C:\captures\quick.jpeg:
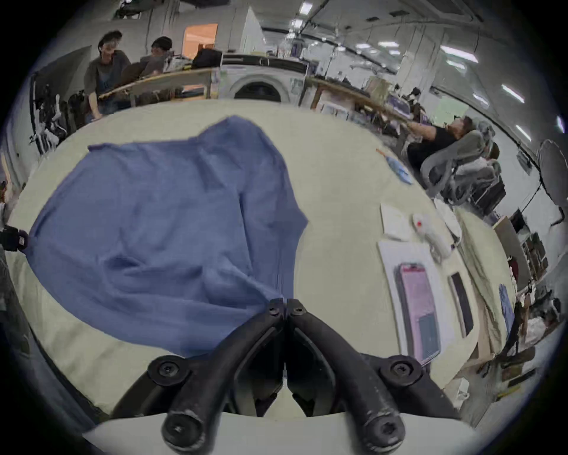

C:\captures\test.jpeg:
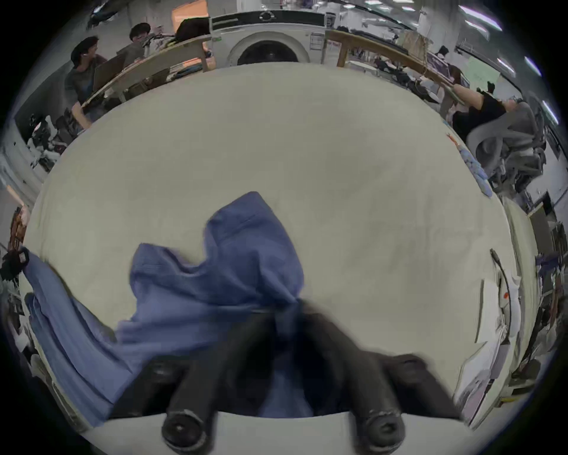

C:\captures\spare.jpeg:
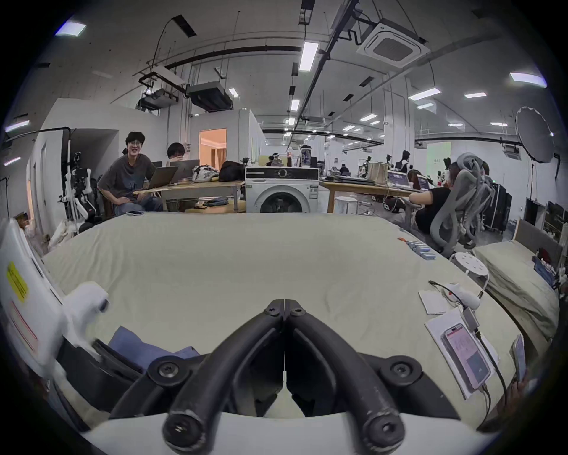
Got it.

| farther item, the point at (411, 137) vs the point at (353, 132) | the point at (353, 132) |
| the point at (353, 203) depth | 221.3 cm |
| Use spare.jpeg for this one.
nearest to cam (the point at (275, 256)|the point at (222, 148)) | the point at (275, 256) |
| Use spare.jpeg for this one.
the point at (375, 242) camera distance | 63.8 cm |
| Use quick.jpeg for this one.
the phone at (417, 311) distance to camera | 17.3 cm |
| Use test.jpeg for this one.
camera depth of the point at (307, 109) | 22.0 cm |
